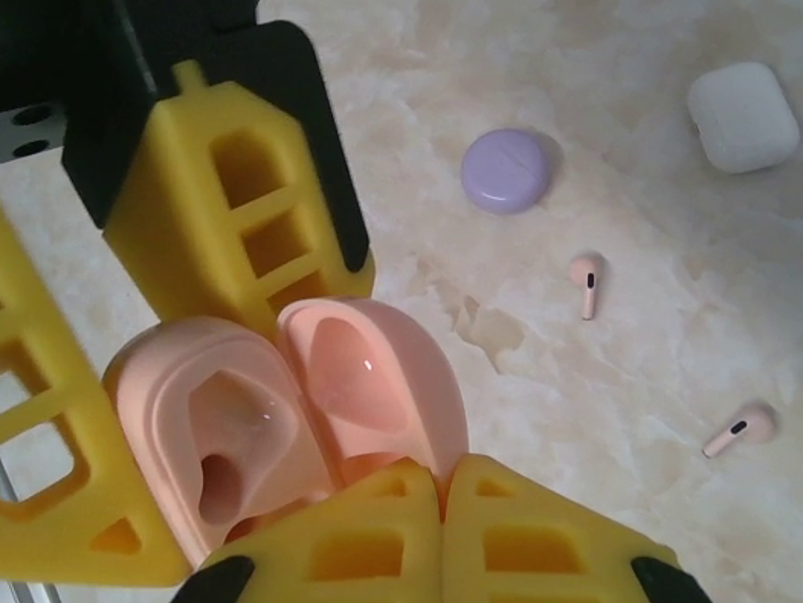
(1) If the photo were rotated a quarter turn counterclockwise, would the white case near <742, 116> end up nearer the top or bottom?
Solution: top
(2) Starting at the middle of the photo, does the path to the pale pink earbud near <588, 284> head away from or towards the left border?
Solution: away from
